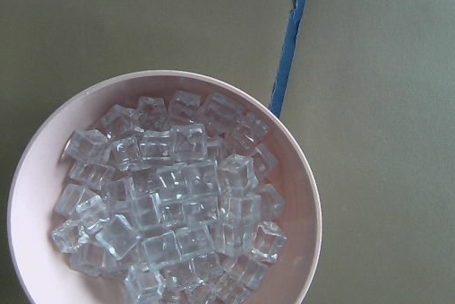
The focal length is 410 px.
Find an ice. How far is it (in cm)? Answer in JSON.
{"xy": [270, 240], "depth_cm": 31.0}
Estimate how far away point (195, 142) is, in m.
0.301
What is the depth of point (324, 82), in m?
0.352
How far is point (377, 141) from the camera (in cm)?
35.6
